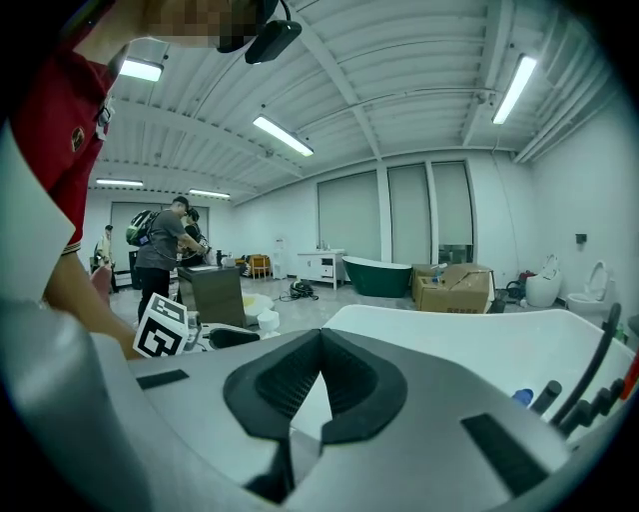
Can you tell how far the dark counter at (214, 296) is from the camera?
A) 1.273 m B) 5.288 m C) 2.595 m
A) 1.273 m
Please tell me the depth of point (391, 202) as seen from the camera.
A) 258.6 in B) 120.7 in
B) 120.7 in
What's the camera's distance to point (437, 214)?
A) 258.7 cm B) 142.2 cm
A) 258.7 cm
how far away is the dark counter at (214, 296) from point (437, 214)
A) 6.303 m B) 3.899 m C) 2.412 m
B) 3.899 m
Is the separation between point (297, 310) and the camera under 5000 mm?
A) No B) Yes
B) Yes
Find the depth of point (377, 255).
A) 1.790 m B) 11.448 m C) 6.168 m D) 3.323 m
D) 3.323 m
